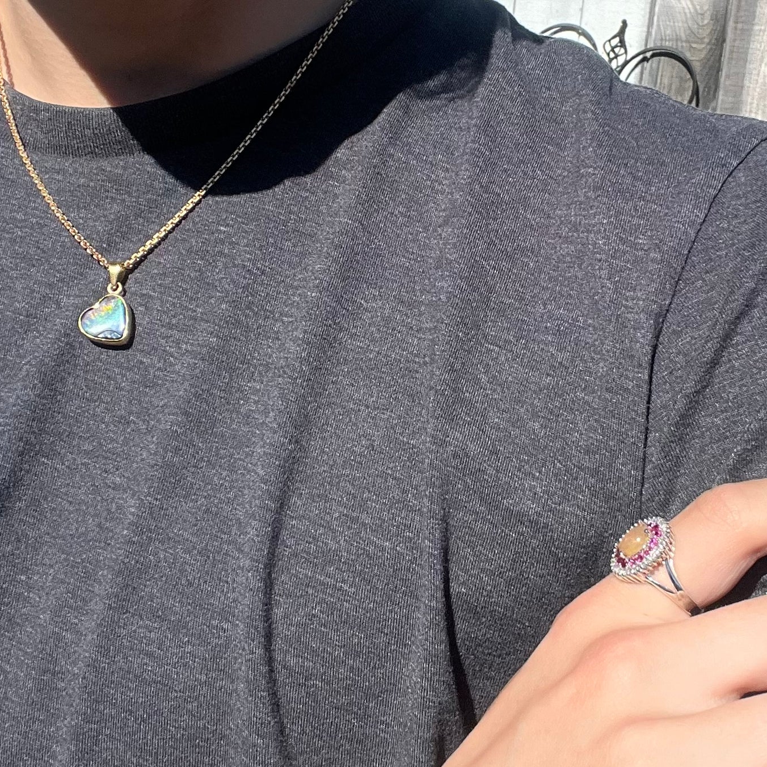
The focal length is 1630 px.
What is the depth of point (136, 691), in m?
0.39
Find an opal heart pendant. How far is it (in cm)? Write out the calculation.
Pixel: (109, 314)
Edges: (103, 345), (121, 264)
Size in the image = √((121 − 103)² + (345 − 264)²) = 83 px
True size ≈ 2.1 cm
Depth = focal length × true size / size in the image = 1630 × 2.1 / 83 = 41.2 cm
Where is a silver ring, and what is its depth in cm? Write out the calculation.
Pixel: (650, 559)
Edges: (629, 529), (692, 614)
Size in the image = √((692 − 629)² + (614 − 529)²) = 106 px
True size ≈ 2.3 cm
Depth = focal length × true size / size in the image = 1630 × 2.3 / 106 = 35.4 cm
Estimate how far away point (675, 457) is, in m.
0.38
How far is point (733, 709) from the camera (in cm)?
32.3
